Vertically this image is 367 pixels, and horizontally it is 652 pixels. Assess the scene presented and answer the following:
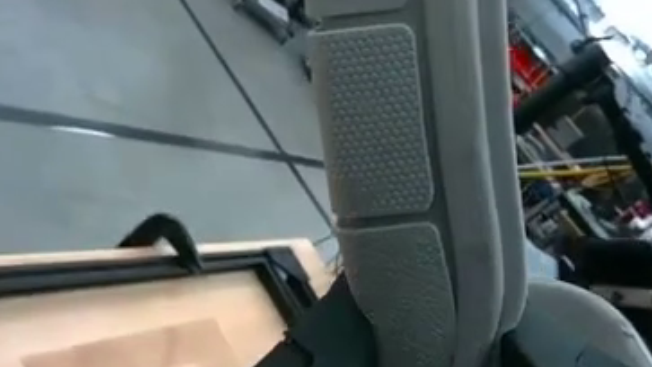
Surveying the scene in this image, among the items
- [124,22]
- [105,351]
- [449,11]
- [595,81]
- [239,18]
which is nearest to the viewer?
[449,11]

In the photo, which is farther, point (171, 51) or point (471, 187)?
point (171, 51)

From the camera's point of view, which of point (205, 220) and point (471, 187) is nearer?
point (471, 187)

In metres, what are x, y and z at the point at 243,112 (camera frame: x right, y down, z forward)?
(-0.448, -0.390, 3.253)

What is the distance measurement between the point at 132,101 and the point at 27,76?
45.9cm

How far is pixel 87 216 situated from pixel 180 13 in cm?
195.6

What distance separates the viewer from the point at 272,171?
304.8 centimetres

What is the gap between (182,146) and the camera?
257.5cm

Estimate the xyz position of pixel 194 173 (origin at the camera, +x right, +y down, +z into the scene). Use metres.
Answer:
(-0.551, -0.041, 2.514)

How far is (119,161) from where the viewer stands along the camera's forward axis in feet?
7.229

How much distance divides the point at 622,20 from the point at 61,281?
437.8 centimetres

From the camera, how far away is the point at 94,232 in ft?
6.104

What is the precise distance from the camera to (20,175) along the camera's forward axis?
1.810 m

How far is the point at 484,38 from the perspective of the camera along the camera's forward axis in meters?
0.072

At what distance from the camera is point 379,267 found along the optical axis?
0.077 m

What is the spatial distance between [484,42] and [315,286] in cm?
78.1

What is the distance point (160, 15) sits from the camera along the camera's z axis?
10.768 feet

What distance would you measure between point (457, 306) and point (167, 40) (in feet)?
10.733

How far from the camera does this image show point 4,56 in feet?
6.888

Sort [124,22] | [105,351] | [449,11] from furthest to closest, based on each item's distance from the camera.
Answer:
[124,22], [105,351], [449,11]

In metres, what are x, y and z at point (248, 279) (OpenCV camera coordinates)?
(-0.096, 0.121, 0.738)

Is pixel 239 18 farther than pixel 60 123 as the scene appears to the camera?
Yes

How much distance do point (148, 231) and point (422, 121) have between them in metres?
0.608
